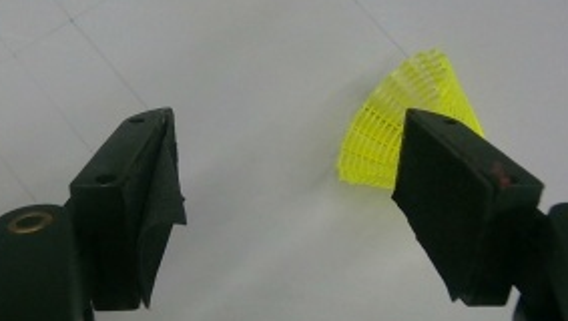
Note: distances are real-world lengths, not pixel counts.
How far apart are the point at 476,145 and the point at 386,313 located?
0.395 feet

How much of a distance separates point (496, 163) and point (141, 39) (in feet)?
0.56

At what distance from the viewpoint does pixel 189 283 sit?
17.9 cm

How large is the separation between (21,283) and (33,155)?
0.14 meters

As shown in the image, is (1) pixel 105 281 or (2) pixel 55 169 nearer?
(1) pixel 105 281

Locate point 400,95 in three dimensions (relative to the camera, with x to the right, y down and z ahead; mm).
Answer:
(53, -30, 203)

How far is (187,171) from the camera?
192mm

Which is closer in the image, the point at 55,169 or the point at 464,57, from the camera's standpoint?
the point at 55,169

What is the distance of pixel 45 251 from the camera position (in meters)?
0.07

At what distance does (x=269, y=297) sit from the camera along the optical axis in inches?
7.20

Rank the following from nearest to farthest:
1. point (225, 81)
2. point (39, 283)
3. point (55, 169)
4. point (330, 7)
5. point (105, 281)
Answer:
point (39, 283)
point (105, 281)
point (55, 169)
point (225, 81)
point (330, 7)

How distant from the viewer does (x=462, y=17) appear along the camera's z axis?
24.0 centimetres

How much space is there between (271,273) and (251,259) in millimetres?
11

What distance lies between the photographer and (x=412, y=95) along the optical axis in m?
0.20

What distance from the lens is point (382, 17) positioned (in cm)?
23.1

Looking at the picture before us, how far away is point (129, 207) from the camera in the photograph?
79 millimetres

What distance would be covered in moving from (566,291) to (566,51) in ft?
0.75

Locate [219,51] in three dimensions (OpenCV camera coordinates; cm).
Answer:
(-3.1, -5.3, 21.0)

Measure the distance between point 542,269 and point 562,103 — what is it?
19.8 cm

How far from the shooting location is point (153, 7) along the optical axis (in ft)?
0.69

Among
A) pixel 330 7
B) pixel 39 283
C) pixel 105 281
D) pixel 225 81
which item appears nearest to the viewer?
pixel 39 283

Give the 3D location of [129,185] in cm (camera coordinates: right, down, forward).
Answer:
(-2.8, 0.5, 7.9)

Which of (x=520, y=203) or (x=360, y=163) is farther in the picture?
(x=360, y=163)
